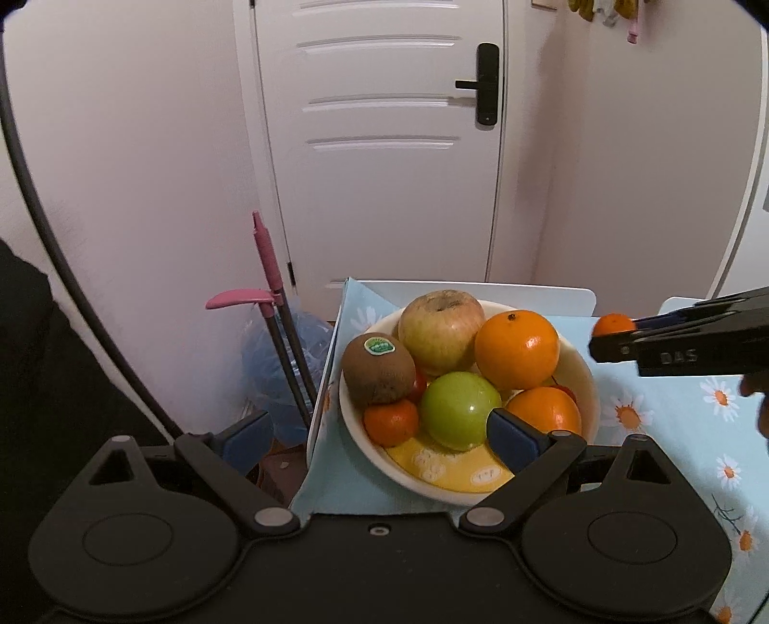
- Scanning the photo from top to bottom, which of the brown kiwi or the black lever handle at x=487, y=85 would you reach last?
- The brown kiwi
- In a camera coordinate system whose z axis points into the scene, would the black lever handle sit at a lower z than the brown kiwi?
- No
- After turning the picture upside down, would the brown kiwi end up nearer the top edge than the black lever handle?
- Yes
